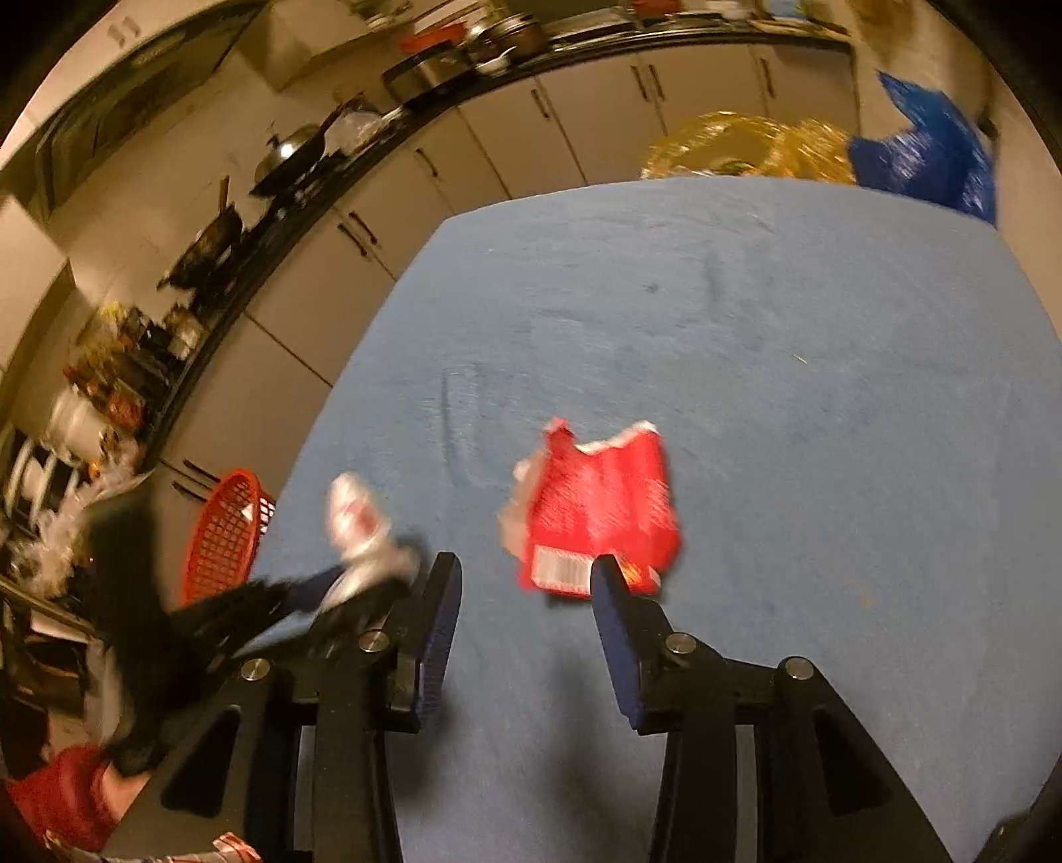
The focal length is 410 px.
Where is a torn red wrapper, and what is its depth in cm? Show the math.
Position in the image: (603, 496)
Edges: (526, 506), (671, 510)
Span in pixels = √((671 − 526)² + (510 − 506)²) = 145 px
Actual span ≈ 6.9 cm
Distance = focal length × actual span / span in pixels = 410 × 6.9 / 145 = 19.5 cm
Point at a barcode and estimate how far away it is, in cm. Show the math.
Position in the image: (555, 570)
Edges: (559, 590), (565, 551)
Span in pixels = √((565 − 559)² + (590 − 551)²) = 39 px
Actual span ≈ 1.8 cm
Distance = focal length × actual span / span in pixels = 410 × 1.8 / 39 = 18.9 cm
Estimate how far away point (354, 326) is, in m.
1.03
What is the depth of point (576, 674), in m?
0.17
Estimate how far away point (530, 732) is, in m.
0.17
